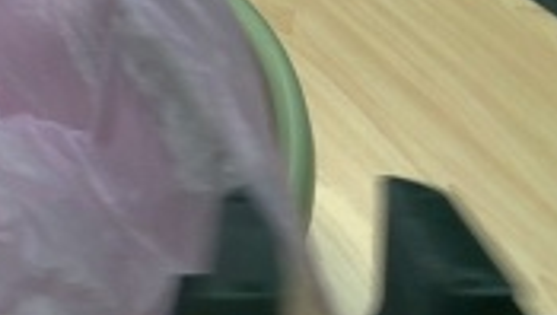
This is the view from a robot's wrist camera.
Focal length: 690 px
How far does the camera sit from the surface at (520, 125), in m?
The camera is 0.453 m from the surface at (520, 125).
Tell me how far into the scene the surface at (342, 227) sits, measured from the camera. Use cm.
About 39.4 cm.
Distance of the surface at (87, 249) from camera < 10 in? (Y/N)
Y
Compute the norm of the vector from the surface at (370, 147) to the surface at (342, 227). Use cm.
Best guess: 6.5 cm.
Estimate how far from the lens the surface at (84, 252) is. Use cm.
Maybe 17.1 cm.
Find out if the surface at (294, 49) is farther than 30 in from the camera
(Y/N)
N
